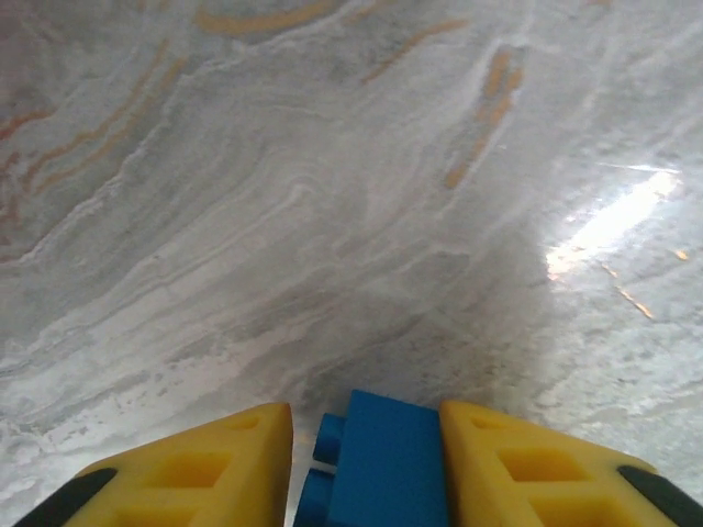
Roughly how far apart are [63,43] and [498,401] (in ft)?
0.35

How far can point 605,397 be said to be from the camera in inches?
3.38

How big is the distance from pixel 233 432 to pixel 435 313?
4.3cm

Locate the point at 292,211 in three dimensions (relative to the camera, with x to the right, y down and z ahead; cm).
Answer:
(-1.2, -1.0, 8.0)

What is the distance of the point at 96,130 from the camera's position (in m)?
0.08

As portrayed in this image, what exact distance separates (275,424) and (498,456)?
3.9 centimetres

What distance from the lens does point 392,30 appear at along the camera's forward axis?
2.66 inches

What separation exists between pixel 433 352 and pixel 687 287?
0.154ft

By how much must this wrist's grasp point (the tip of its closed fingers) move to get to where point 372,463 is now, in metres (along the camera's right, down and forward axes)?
(0.002, 0.001, -0.016)

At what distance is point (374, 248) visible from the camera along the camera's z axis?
0.08 metres

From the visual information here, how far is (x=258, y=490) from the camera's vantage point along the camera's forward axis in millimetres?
68

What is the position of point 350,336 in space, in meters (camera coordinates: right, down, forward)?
(-0.001, 0.015, 0.088)

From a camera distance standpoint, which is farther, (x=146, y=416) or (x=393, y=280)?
(x=146, y=416)

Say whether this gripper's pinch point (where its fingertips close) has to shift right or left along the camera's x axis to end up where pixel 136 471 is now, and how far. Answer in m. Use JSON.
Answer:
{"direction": "left", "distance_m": 0.034}

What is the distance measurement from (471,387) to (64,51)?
3.91 inches

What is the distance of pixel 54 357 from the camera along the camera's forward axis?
0.10 metres

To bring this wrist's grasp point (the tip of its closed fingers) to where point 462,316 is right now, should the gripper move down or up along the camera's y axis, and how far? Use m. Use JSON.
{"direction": "up", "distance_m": 0.025}

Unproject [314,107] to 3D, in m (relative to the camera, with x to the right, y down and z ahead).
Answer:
(-0.007, -0.027, 0.073)

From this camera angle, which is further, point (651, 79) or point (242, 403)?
point (242, 403)

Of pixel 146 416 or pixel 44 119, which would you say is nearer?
pixel 44 119

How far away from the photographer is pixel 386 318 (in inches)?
3.38

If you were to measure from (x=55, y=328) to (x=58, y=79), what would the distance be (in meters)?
0.05

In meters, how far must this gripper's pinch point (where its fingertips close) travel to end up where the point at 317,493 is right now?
0.02

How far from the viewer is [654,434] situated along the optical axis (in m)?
0.09

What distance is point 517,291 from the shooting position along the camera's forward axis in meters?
0.08
